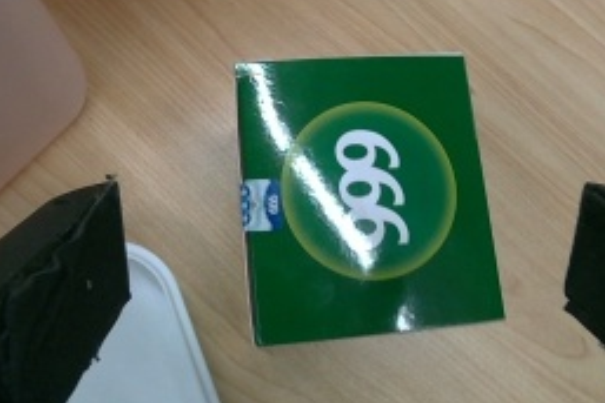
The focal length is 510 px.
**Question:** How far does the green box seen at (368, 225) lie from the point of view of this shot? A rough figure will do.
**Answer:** 0.15 metres

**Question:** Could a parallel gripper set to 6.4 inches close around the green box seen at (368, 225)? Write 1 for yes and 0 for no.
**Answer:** 1

